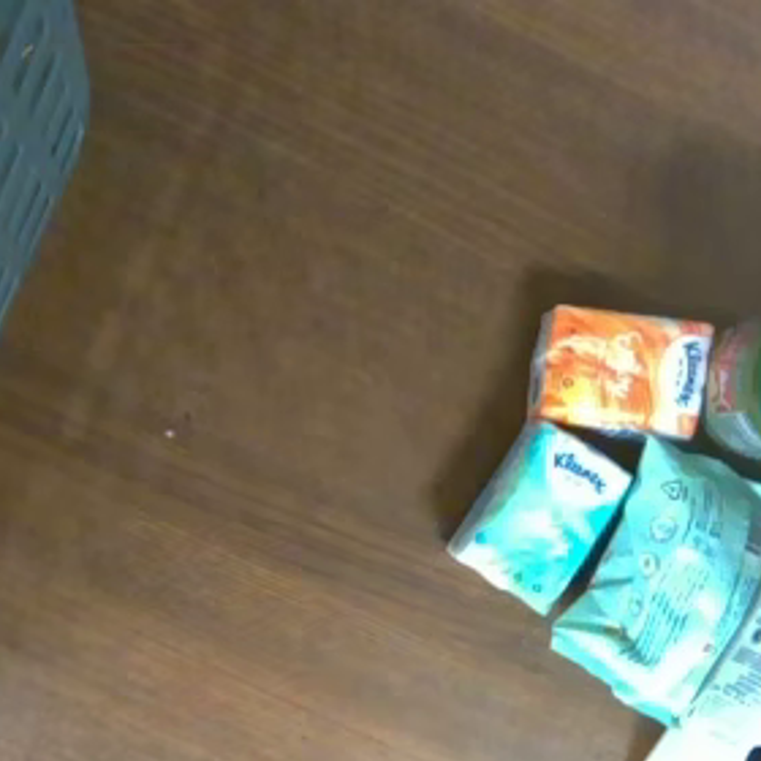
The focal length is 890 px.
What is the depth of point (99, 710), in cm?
42.1
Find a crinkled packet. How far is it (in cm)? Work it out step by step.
Pixel: (547, 506)
Endpoints: (496, 585), (586, 446)
Apparent span = sqrt((586 - 496)**2 + (585 - 446)**2) = 166 px
Real span ~ 7.3 cm
Distance from the camera = focal length * real span / apparent span = 890 * 7.3 / 166 = 39.1 cm
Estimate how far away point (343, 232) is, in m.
0.42
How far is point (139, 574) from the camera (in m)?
0.42
